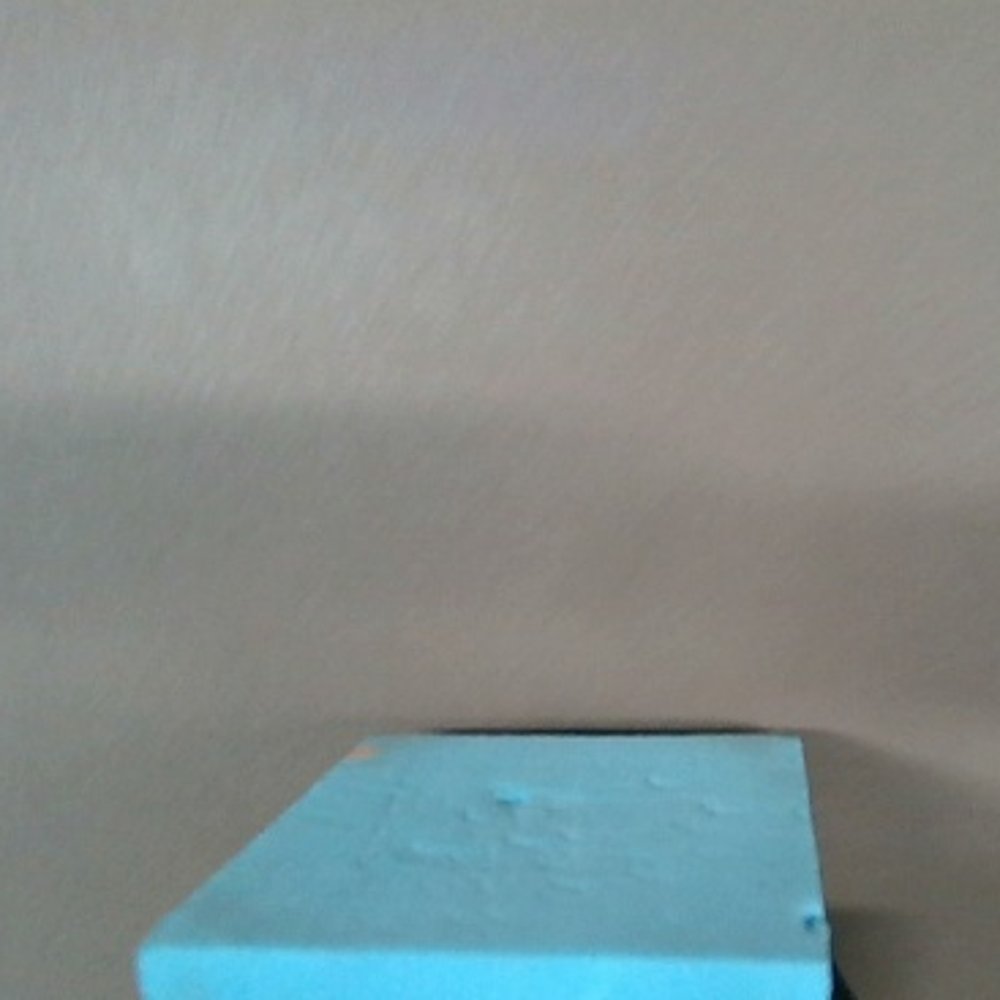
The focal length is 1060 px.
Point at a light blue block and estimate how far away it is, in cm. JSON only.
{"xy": [524, 946], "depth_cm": 9.2}
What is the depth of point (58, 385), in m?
0.160
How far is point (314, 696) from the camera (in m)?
0.164
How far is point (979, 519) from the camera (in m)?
0.146
